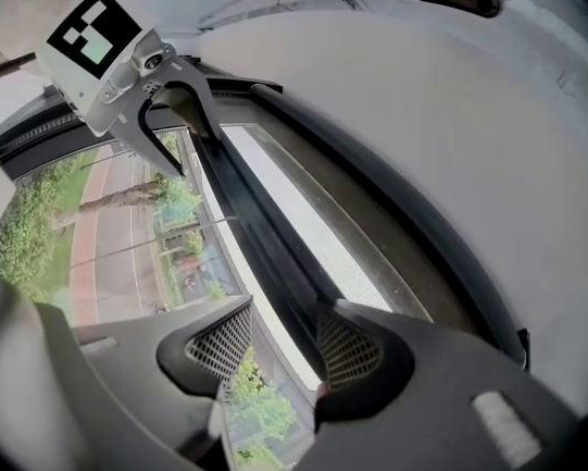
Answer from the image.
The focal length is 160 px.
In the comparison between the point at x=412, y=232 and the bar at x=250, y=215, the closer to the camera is the bar at x=250, y=215.
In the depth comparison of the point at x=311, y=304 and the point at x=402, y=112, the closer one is the point at x=311, y=304.
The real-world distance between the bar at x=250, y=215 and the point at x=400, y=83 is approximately 325 mm.
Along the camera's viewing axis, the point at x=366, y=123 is 263 mm out.
